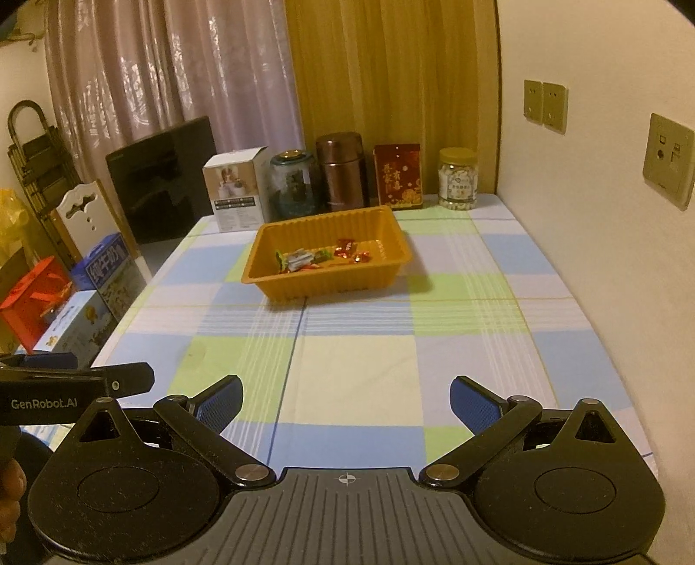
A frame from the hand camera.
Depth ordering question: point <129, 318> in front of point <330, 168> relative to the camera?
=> Yes
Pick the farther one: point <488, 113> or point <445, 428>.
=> Point <488, 113>
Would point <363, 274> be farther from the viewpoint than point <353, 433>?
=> Yes
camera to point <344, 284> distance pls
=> 53.8 cm
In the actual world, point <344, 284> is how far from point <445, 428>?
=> 28.7 cm
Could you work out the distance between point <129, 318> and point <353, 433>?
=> 51.3 cm
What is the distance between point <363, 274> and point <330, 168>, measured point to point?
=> 33.8 cm
